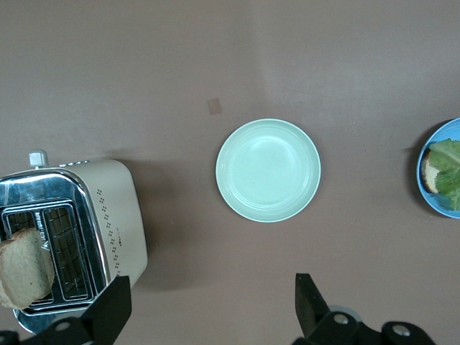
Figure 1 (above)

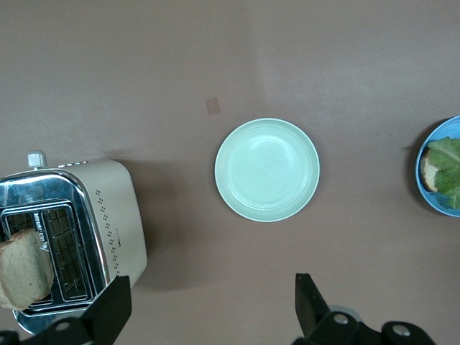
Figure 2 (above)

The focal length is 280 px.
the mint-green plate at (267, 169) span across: 20.0 centimeters
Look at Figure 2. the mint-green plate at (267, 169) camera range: 54.6 centimeters
